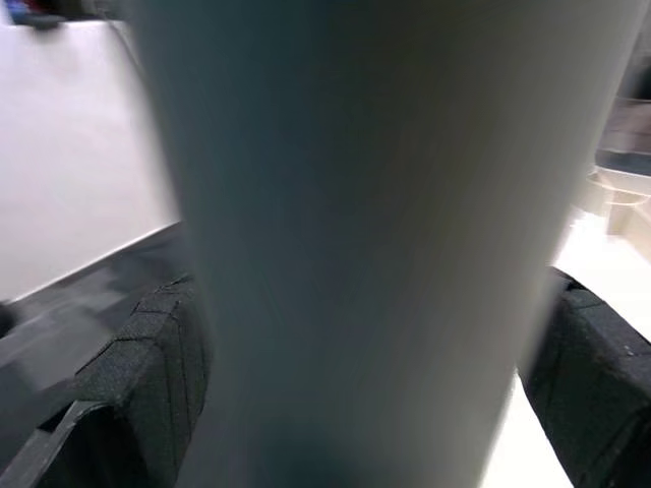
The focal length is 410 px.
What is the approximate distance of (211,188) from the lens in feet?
0.223

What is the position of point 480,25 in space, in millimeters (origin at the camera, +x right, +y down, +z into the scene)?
(21, -28, 54)

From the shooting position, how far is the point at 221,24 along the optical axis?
0.161 ft

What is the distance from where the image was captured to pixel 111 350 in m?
0.066

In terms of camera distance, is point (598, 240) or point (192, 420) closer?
point (192, 420)

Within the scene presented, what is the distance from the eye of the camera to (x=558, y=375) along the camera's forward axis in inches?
2.94

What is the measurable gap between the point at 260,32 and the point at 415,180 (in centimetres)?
3.4

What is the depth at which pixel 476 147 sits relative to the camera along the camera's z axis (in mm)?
64

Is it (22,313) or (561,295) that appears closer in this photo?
(561,295)

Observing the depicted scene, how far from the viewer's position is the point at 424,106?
6.2 centimetres

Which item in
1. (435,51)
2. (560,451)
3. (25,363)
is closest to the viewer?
(435,51)

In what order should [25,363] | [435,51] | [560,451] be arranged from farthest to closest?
[25,363]
[560,451]
[435,51]

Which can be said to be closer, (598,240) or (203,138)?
(203,138)

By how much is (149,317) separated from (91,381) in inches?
0.58

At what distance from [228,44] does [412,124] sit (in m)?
0.030

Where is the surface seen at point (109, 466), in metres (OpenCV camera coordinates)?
(-0.032, 0.033, 0.061)

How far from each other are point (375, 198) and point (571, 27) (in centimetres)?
3.6

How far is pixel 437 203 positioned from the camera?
0.215ft

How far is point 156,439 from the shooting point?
0.066m

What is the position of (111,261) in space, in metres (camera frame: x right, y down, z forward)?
(-0.199, 0.020, 0.385)

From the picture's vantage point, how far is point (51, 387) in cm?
27.0
